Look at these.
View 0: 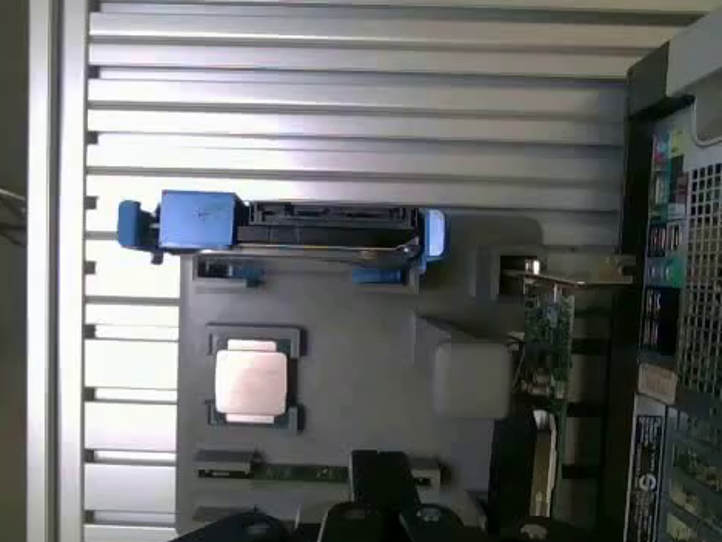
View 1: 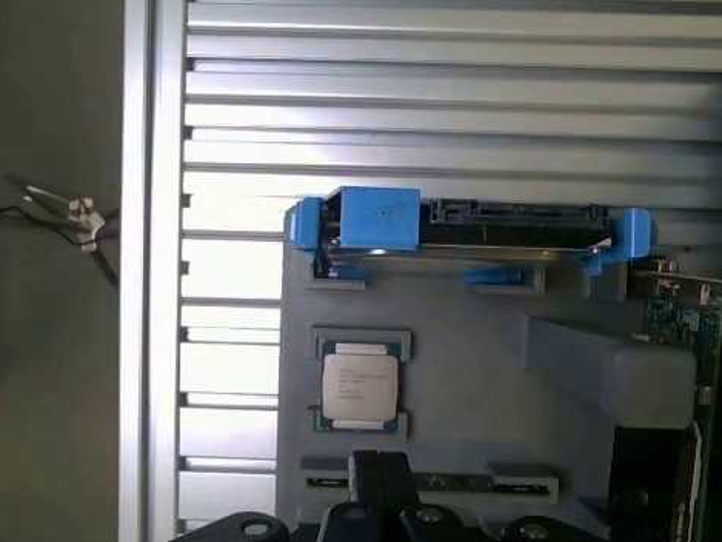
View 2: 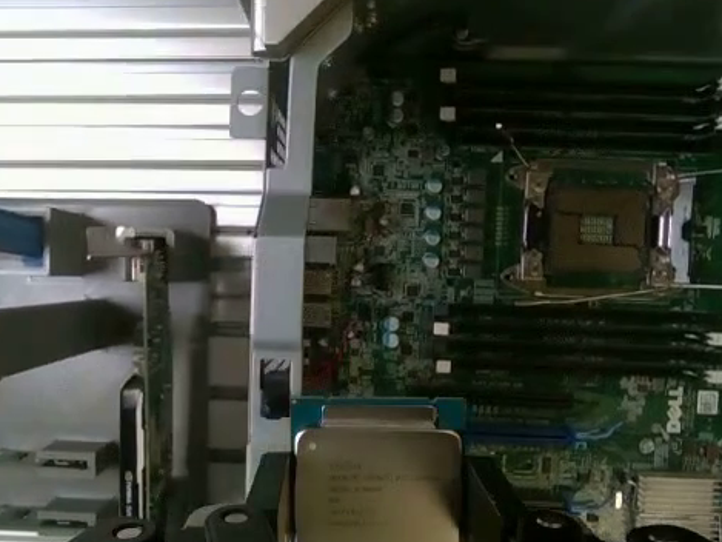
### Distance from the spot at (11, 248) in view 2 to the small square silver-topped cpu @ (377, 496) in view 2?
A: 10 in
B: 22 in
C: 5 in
A

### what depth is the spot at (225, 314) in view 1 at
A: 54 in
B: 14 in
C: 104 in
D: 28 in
B

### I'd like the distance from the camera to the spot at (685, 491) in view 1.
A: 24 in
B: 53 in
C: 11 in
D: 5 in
C

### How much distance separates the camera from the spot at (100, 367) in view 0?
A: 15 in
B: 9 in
A

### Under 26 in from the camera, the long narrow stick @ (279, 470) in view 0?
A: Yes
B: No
A

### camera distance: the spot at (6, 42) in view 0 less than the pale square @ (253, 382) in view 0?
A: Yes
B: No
B

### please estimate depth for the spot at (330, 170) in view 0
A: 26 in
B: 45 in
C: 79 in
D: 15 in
D

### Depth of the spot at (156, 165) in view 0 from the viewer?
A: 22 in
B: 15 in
B

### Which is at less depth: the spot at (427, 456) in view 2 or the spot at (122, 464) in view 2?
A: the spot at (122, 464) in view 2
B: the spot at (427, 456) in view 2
B

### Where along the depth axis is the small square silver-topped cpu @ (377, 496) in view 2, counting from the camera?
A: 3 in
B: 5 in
B

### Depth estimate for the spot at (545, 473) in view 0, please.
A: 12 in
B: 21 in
A

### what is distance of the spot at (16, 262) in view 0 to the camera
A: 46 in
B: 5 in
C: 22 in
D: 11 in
A

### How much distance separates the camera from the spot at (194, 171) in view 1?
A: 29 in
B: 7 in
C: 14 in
C

